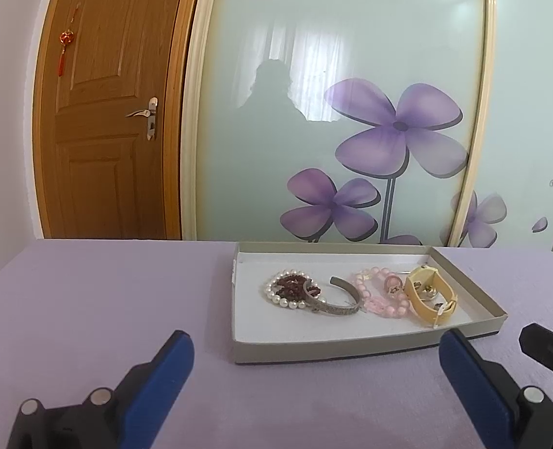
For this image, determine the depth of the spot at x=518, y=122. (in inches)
About 29.8 in.
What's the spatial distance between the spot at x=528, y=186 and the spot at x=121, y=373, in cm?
About 133.9 cm.
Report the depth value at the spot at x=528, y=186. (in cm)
About 86.6 cm.
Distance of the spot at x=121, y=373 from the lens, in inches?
About 8.0 in.
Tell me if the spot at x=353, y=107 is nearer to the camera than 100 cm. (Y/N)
Y.
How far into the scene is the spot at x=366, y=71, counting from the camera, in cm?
About 67.6 cm.
